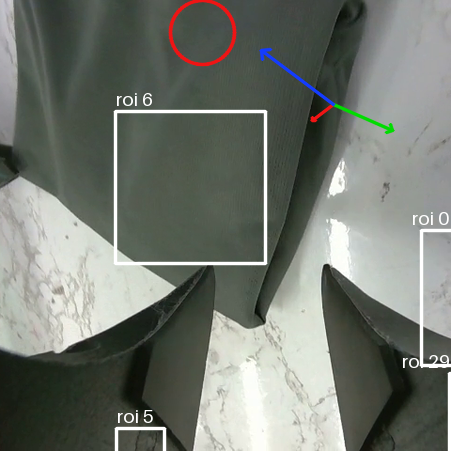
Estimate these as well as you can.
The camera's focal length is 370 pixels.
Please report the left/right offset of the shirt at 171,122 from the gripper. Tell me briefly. My estimate is 4.6 centimeters left.
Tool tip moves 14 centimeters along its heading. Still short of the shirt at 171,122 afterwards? No.
